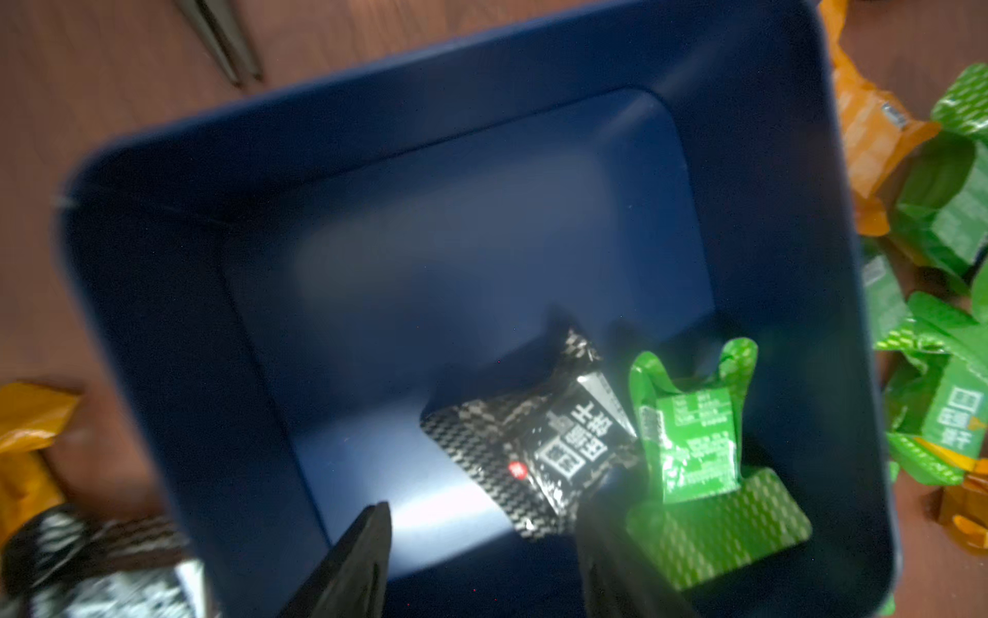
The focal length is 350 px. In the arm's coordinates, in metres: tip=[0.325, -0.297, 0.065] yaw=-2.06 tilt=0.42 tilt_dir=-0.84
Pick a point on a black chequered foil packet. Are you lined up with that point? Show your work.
Black chequered foil packet: at (536, 443)
Where the gripper would land: (474, 453)
Offset right in the image ≈ 0.022 m
Offset up in the image ≈ 0.005 m
Image right, in the arm's axes = (cos(yaw), sin(yaw)) = (cos(-2.06), sin(-2.06)) = (-0.470, -0.883)
Image up, in the arm's axes = (-sin(yaw), cos(yaw)) = (0.883, -0.470)
Move = offset right × image right + offset up × image up = 0.022 × (-0.470, -0.883) + 0.005 × (0.883, -0.470) = (-0.006, -0.022) m
New position = tip + move = (0.325, -0.297) + (-0.006, -0.022) = (0.319, -0.319) m
Distance to move = √((-0.006)² + (-0.022)²) = 0.023 m
Lined up (within 0.02 m)? 0.023 ≥ 0.02, so no
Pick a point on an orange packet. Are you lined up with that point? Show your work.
Orange packet: at (883, 134)
Where the gripper would land: (474, 453)
Offset right in the image ≈ 0.172 m
Offset up in the image ≈ 0.118 m
Image right, in the arm's axes = (cos(yaw), sin(yaw)) = (cos(-2.06), sin(-2.06)) = (-0.470, -0.883)
Image up, in the arm's axes = (-sin(yaw), cos(yaw)) = (0.883, -0.470)
Move = offset right × image right + offset up × image up = 0.172 × (-0.470, -0.883) + 0.118 × (0.883, -0.470) = (0.023, -0.207) m
New position = tip + move = (0.325, -0.297) + (0.023, -0.207) = (0.348, -0.504) m
Distance to move = √(0.023² + (-0.207)²) = 0.208 m
Lined up (within 0.02 m)? 0.208 ≥ 0.02, so no
